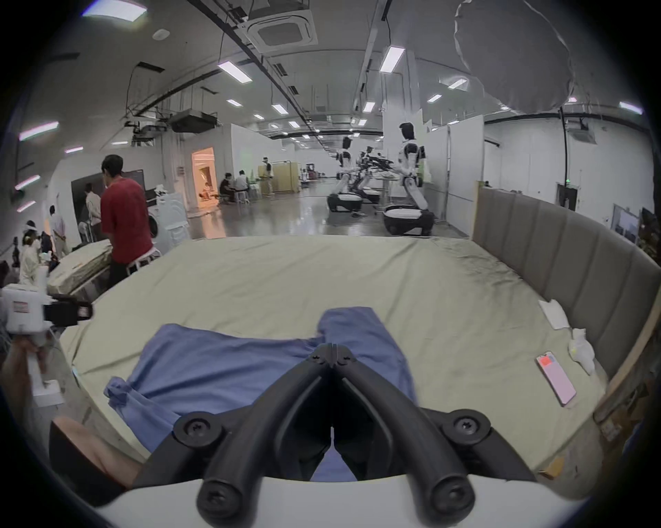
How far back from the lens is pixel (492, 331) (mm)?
Pixel (492, 331) has a depth from the camera of 388 millimeters.
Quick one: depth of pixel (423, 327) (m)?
Relative to the camera, pixel (423, 327) sits at a depth of 0.445 meters.
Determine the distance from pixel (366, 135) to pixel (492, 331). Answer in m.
Going straight from pixel (366, 135) to pixel (492, 331) covers 8.174 meters.
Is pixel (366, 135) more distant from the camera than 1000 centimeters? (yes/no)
no
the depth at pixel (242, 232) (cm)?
From the lens, pixel (242, 232) is about 325.8 centimeters away.
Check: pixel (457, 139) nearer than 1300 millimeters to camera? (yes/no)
no
